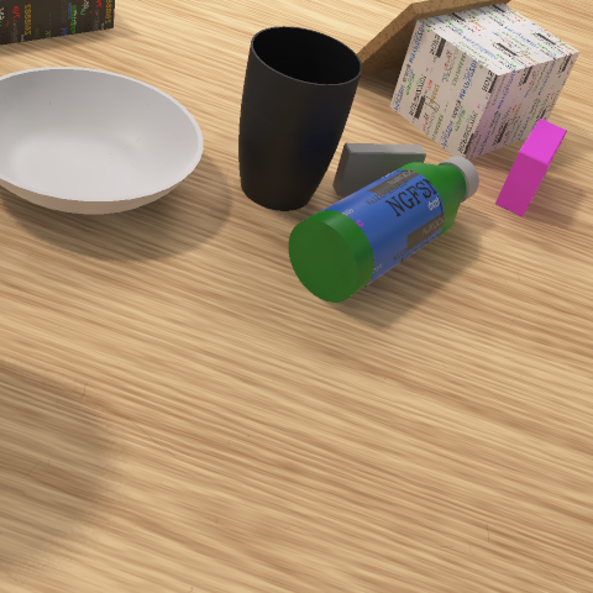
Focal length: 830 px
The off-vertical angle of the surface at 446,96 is 0°.
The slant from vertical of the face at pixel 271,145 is 4°.
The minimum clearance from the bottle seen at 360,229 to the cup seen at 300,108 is 1.0 inches.
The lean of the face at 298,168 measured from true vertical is 7°.
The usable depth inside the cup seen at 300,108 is 3.7 inches.
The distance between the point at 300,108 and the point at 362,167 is 3.4 inches.
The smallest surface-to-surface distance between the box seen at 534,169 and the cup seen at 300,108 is 5.1 inches.
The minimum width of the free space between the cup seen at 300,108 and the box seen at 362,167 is 0.4 inches.
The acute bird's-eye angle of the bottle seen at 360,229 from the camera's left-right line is 48°.
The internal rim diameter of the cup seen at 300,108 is 2.5 inches.
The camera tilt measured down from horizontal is 42°.
